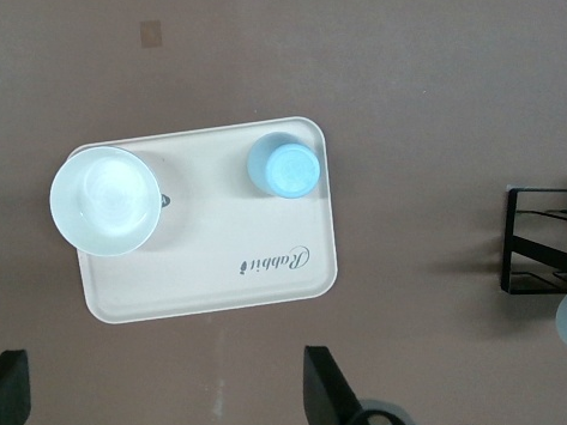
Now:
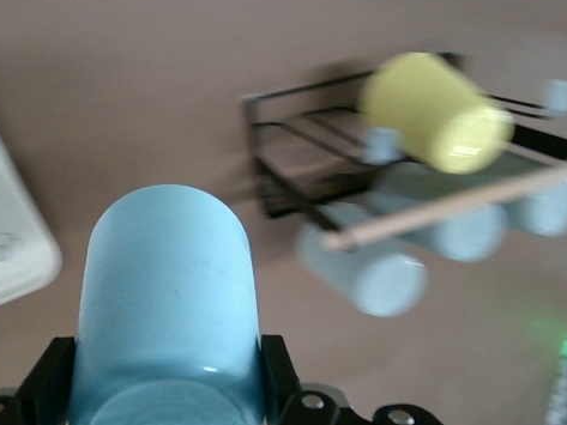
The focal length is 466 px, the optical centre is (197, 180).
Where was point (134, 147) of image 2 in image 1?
[416, 205]
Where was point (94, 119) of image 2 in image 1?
[394, 176]
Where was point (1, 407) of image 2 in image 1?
on the gripper
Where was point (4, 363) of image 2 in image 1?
[259, 358]
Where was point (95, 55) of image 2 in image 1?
[409, 131]
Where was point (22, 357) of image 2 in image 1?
[274, 358]
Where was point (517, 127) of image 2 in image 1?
out of view
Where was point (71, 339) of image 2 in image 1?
on the gripper
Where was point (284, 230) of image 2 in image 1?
[519, 311]
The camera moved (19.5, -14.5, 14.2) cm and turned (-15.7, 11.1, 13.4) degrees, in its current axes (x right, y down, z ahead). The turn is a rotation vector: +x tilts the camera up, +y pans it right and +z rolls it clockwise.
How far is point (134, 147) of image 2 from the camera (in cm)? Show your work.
In image 1: (416, 205)
Lens distortion: small
With the camera's turn undone = (416, 205) rotated by (15.7, -11.1, -13.4) degrees = (305, 39)
Shift in x = 305 - 134 = 171 px
Pixels from centre = 305 - 197 = 108 px
Depth = (focal length · move right - pixels from centre · move ahead) / shift = (466 · 19.5 - 108 · 14.2) / 171 = (9087 - 1533.6) / 171 = 7553.4 / 171 = 44.2 cm
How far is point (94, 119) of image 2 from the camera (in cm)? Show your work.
In image 1: (394, 176)
Lens distortion: small
With the camera's turn undone = (394, 176) rotated by (15.7, -11.1, -13.4) degrees = (281, 14)
Shift in x = 281 - 94 = 187 px
Pixels from centre = 281 - 197 = 84 px
Depth = (focal length · move right - pixels from centre · move ahead) / shift = (466 · 19.5 - 84 · 14.2) / 187 = (9087 - 1192.8) / 187 = 7894.2 / 187 = 42.2 cm
